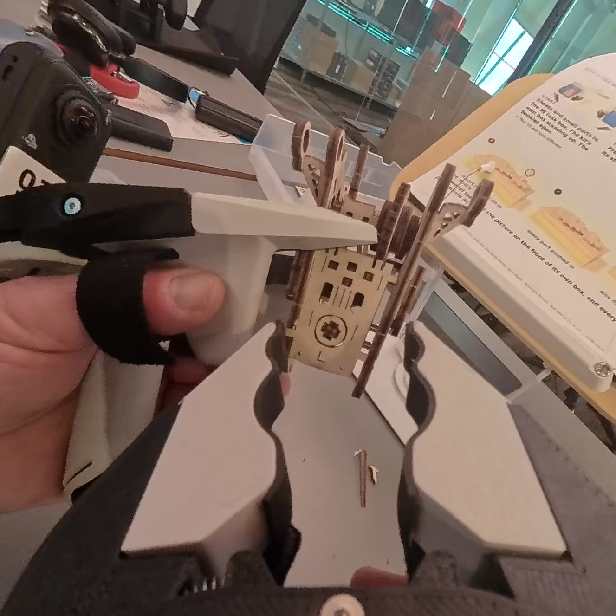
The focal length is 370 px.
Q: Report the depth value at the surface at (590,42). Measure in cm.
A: Roughly 380.7 centimetres from the viewpoint.
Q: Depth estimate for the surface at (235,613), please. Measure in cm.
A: About 4.5 centimetres.
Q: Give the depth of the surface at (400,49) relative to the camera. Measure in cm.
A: Its depth is about 499.2 centimetres.
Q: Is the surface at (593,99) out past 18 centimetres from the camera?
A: Yes
